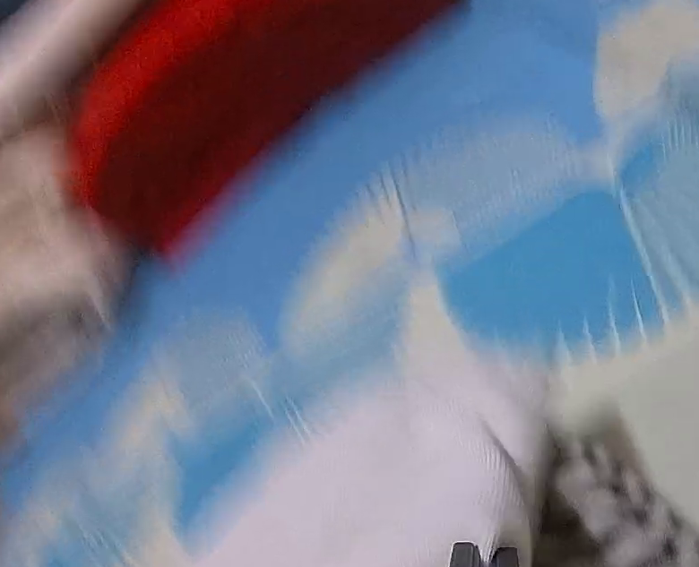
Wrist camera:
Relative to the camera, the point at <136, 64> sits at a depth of 84.1cm.
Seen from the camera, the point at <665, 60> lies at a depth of 42.6cm.
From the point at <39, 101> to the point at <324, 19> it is 46.5cm.
